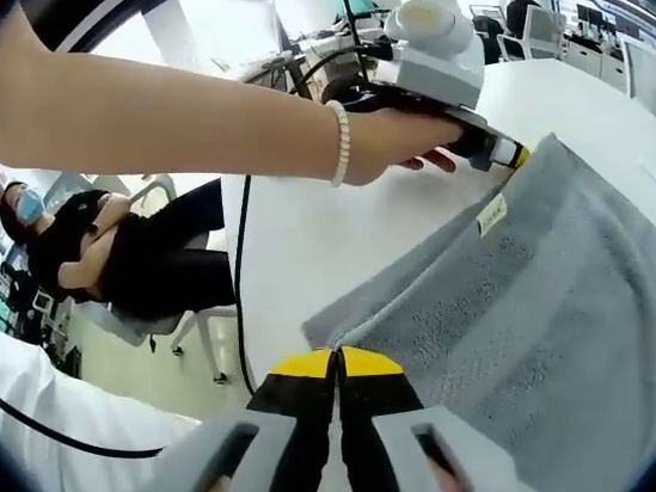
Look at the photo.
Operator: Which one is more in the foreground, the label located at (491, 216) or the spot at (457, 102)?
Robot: The spot at (457, 102)
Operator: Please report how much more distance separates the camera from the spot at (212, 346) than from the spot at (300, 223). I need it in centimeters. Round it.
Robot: 68 cm
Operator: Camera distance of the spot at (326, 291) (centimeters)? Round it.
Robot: 19 cm
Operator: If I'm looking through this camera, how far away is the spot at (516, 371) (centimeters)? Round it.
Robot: 11 cm
